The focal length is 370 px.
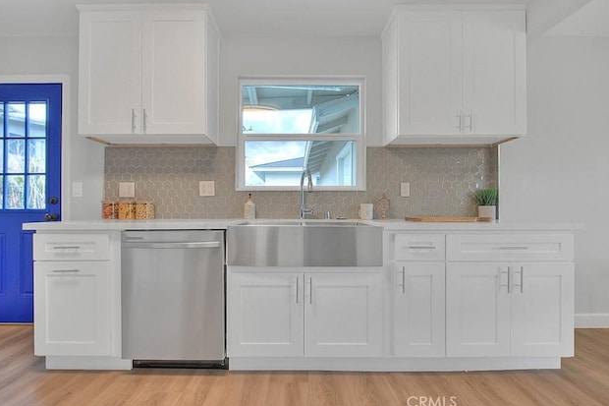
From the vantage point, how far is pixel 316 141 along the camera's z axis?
295 centimetres

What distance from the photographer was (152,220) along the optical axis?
261 cm

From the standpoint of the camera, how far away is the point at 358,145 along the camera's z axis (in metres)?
2.93

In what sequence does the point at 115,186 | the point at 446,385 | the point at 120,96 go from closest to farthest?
the point at 446,385
the point at 120,96
the point at 115,186

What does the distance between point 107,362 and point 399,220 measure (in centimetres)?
214

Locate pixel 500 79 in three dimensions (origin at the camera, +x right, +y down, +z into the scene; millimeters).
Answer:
(1306, -825, 2466)

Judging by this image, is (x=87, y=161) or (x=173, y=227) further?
(x=87, y=161)

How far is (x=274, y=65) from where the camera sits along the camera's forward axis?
2.90 meters

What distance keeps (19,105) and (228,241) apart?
7.39ft

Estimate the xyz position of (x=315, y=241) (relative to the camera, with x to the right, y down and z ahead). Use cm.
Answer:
(7, 22, 213)

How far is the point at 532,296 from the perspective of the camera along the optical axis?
2.16 metres

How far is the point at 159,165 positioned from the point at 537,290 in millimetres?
2714

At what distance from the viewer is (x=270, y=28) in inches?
109

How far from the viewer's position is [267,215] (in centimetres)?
290

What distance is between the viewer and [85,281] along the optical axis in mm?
2171

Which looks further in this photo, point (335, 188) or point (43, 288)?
point (335, 188)

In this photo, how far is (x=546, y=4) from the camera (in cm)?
230

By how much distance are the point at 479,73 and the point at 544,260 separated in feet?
4.11

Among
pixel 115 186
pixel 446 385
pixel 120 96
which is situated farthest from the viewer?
pixel 115 186

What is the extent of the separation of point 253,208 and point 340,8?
1538 mm

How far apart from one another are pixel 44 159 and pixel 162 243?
1569mm

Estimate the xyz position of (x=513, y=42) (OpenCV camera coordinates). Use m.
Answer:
(1.39, -1.07, 2.47)

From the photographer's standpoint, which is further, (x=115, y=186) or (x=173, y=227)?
(x=115, y=186)
